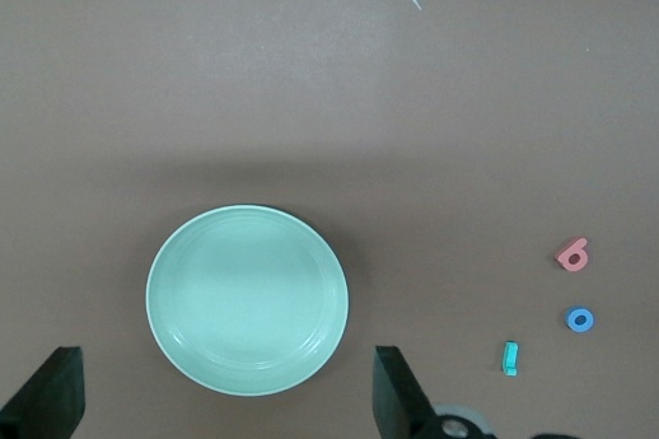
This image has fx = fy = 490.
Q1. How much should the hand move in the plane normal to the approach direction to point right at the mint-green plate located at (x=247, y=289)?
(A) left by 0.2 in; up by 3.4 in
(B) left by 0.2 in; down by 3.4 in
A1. B

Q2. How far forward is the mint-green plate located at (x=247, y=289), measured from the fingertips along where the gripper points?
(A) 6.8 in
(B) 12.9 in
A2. B

